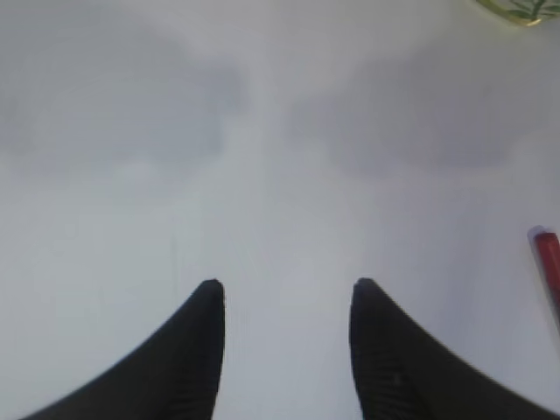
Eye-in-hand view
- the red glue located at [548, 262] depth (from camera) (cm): 25.7
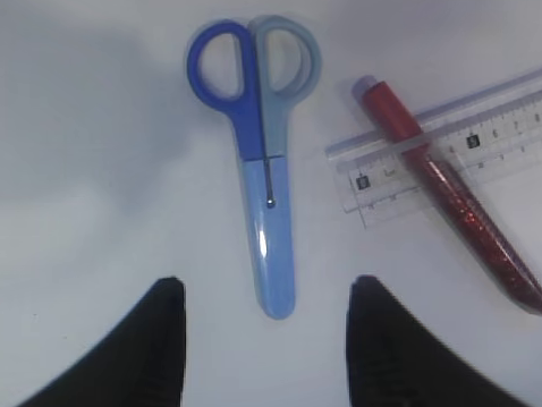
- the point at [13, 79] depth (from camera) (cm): 20.5
